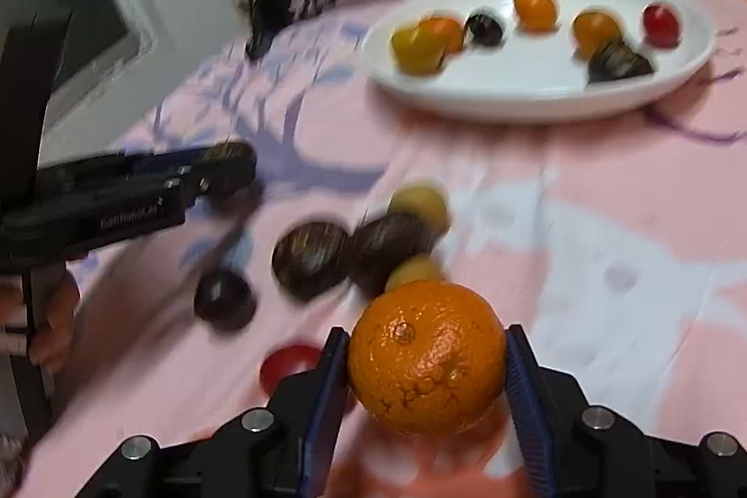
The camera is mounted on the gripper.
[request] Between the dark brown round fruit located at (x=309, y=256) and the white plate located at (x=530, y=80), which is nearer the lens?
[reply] The dark brown round fruit
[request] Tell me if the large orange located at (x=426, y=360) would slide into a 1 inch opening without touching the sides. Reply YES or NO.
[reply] NO
